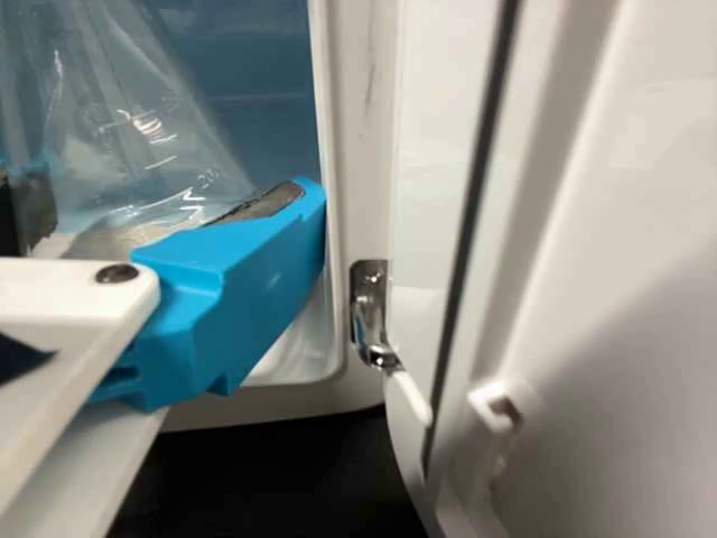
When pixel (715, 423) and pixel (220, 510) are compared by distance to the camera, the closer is pixel (715, 423).
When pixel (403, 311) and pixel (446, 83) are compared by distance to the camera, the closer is pixel (446, 83).
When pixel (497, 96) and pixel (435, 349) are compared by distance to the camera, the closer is pixel (497, 96).
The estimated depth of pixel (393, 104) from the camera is 95 mm.
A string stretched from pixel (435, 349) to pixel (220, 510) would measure 102 mm.
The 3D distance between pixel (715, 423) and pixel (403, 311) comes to 66 mm.
